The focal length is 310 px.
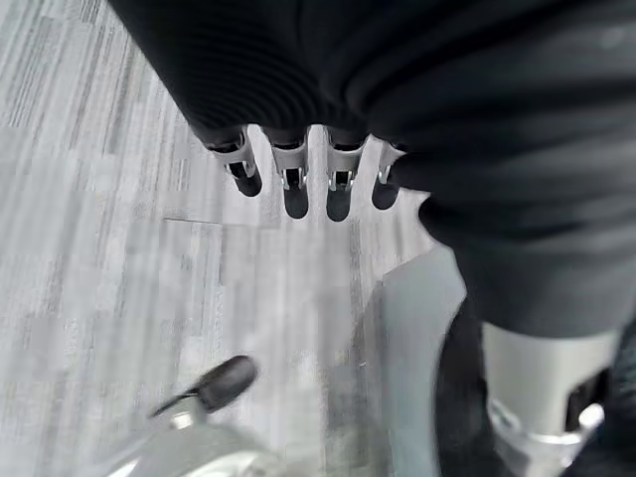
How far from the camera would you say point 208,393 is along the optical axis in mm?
530

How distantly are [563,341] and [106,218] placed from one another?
0.70 metres

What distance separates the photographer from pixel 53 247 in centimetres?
55.3

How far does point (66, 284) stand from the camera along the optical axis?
545 millimetres

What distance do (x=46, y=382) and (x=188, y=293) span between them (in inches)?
9.93

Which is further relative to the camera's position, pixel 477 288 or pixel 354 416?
pixel 354 416

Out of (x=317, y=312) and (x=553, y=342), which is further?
(x=317, y=312)

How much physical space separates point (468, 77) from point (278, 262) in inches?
23.89

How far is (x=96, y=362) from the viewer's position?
0.53 meters

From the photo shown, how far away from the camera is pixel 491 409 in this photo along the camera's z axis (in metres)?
0.10

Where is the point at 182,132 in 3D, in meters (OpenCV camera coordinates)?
(-0.305, -0.263, 0.667)

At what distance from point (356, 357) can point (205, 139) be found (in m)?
0.59

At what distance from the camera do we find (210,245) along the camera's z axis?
61.6 centimetres

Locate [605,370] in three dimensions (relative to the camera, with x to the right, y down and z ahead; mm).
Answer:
(64, 26, 70)

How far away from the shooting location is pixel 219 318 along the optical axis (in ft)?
1.93

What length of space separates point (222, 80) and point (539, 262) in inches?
2.87

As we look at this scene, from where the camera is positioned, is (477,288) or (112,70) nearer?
(477,288)

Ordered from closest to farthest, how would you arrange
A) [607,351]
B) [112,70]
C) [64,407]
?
[607,351], [64,407], [112,70]

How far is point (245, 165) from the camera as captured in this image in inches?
5.81

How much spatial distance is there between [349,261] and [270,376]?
0.916 ft

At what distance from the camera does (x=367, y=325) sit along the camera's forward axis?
65.4 cm

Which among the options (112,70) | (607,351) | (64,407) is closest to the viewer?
(607,351)

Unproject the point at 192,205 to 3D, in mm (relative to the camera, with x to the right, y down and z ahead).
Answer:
(-269, -102, 629)
